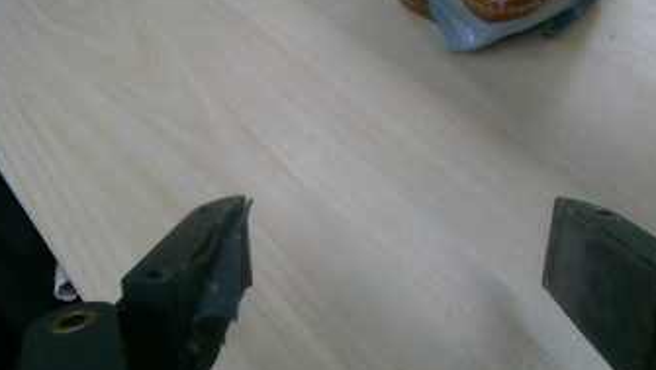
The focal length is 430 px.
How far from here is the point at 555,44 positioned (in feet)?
0.53

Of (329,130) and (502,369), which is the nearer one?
(502,369)

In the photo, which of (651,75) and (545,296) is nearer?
(545,296)

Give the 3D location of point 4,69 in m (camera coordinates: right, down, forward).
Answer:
(-0.137, -0.049, 0.191)

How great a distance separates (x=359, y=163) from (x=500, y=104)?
56 mm

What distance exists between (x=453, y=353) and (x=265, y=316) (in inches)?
2.15

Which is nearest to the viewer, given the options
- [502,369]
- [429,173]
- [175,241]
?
[175,241]

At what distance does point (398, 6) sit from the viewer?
0.593ft

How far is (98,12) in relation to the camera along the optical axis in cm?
20.2

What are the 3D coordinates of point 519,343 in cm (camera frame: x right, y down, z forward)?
(5.3, 4.4, 11.3)

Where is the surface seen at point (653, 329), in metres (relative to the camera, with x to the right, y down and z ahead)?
(0.051, 0.023, 0.062)

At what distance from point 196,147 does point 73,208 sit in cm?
4.6

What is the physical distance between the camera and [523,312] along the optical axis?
117mm

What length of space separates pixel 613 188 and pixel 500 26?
0.07 meters

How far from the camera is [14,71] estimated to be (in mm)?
189

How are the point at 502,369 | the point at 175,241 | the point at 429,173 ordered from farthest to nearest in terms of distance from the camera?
the point at 429,173
the point at 502,369
the point at 175,241

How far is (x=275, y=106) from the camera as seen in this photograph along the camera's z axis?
0.16 meters

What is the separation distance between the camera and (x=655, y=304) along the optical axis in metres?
0.06

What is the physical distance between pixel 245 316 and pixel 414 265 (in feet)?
0.17

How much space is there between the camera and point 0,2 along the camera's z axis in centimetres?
21.3

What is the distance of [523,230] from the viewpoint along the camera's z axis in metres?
0.13

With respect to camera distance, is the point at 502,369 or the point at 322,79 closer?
the point at 502,369
